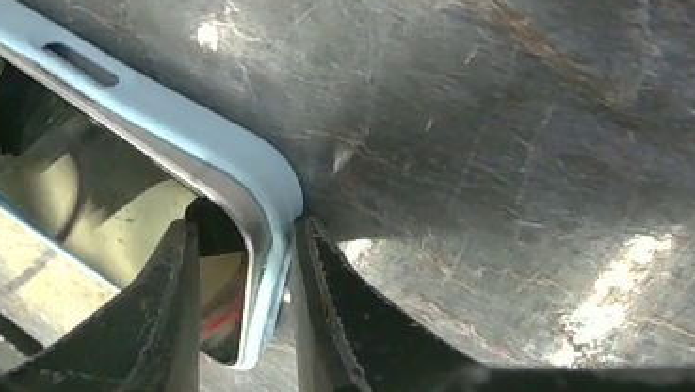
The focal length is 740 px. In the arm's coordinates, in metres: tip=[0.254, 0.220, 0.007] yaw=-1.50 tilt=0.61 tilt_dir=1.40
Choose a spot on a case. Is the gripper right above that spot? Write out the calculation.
Case: pixel (153, 114)
Spot straight below the gripper: (252, 232)
Gap right in the image ~ -0.024 m
Gap up in the image ~ 0.022 m
Image right, in the arm's axes = (cos(yaw), sin(yaw)) = (cos(-1.50), sin(-1.50)) = (0.071, -0.997)
Image up, in the arm's axes = (-sin(yaw), cos(yaw)) = (0.997, 0.071)
Move = gap right * image right + gap up * image up = -0.024 * (0.071, -0.997) + 0.022 * (0.997, 0.071) = (0.020, 0.025) m
Goal = tip + move = (0.254, 0.220) + (0.020, 0.025) = (0.274, 0.245) m
Length of the move = sqrt(0.020**2 + 0.025**2) = 0.032 m
Lined up (within 0.02 m)? 0.032 >= 0.02, so no
